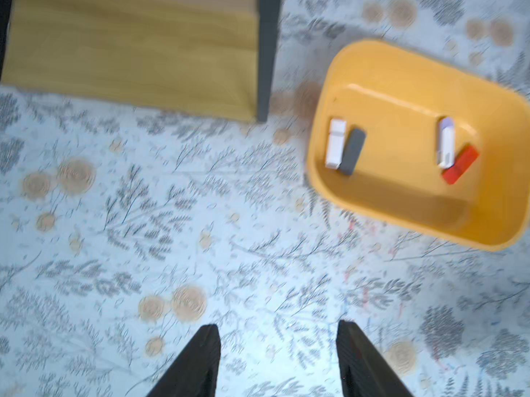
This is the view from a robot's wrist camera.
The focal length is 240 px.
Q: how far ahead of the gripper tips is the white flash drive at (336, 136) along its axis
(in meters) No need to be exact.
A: 0.22 m.
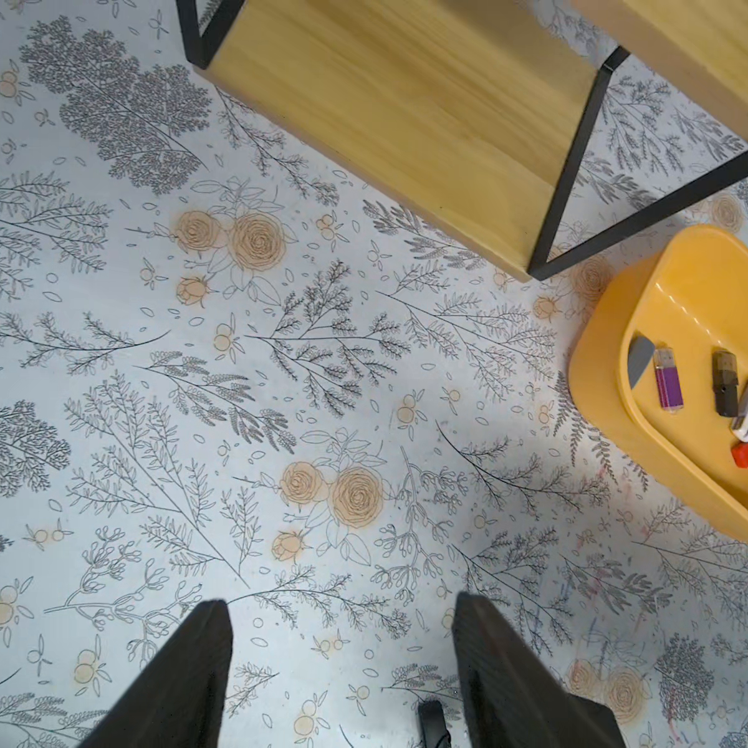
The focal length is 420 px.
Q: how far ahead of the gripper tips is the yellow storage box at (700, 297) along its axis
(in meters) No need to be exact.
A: 0.28 m.
